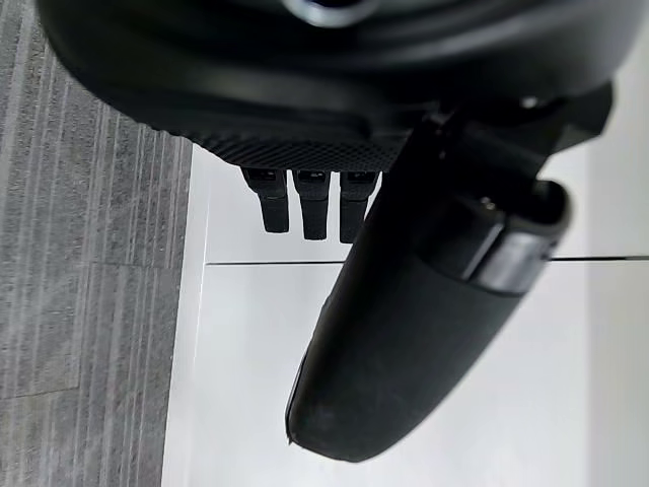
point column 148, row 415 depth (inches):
22.9
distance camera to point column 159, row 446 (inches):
23.4
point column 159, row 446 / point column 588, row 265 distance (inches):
29.6
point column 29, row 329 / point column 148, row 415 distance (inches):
10.0
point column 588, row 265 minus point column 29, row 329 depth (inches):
-9.5
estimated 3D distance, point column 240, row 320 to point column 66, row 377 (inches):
12.1
